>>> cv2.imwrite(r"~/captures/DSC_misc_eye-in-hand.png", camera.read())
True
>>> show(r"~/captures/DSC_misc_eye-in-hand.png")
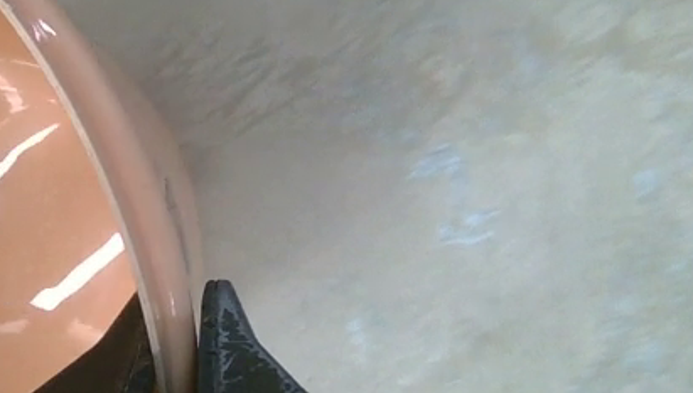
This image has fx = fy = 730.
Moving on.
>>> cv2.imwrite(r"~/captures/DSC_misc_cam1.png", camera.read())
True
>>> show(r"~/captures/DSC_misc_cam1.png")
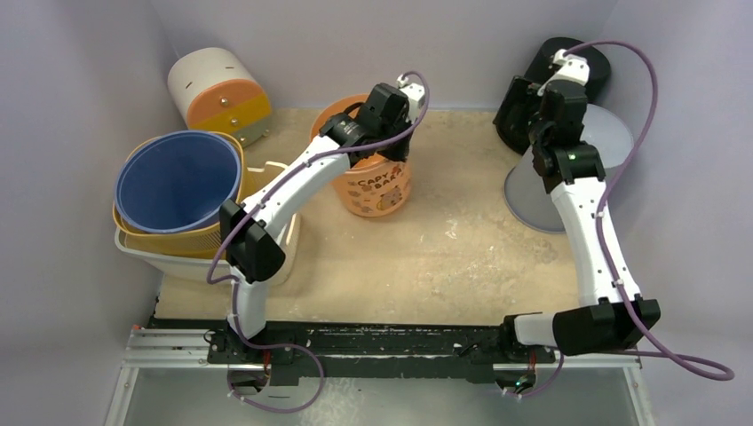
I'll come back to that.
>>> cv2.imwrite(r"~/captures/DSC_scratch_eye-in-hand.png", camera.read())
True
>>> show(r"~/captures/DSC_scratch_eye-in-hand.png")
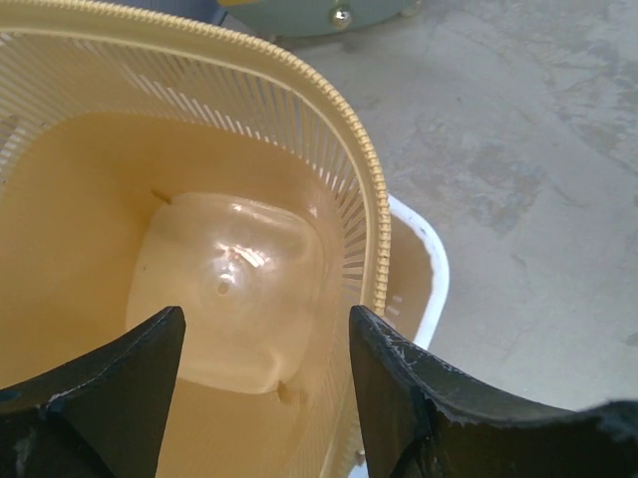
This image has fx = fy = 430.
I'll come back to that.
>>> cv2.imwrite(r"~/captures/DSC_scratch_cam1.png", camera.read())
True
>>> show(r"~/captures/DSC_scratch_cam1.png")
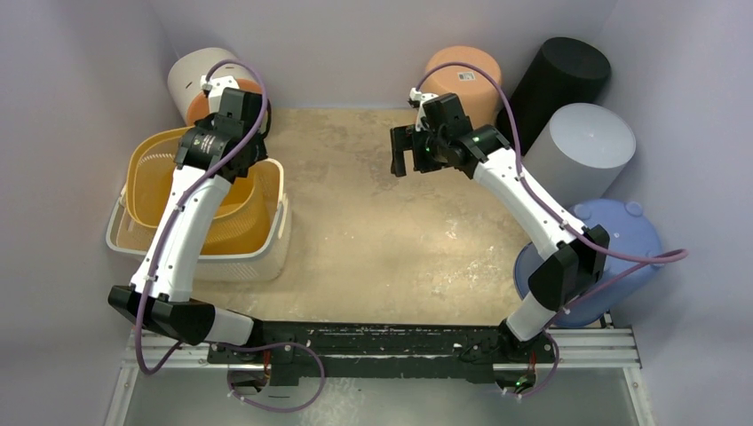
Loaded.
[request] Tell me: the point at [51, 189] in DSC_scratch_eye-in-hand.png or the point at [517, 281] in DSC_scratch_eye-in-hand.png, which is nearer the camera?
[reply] The point at [51, 189] in DSC_scratch_eye-in-hand.png.
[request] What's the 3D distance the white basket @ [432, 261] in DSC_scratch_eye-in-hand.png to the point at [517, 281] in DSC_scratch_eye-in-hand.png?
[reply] ~0.231 m.
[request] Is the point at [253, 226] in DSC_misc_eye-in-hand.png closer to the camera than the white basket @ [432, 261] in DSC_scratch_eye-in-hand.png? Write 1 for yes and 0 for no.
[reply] 0
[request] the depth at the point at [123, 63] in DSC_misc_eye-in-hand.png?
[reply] ~0.366 m.
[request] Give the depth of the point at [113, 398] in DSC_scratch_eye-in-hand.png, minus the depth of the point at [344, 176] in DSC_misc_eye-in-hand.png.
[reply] -0.317 m.
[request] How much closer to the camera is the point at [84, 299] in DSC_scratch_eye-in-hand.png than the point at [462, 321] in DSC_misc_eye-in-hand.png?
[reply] 0.108 m.
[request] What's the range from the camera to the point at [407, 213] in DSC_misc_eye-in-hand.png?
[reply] ~0.409 m.
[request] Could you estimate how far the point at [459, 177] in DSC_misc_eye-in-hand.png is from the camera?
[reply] ~0.417 m.
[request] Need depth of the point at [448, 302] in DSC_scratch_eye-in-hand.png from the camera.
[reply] ~0.444 m.
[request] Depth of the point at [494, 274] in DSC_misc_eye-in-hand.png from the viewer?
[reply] ~0.424 m.
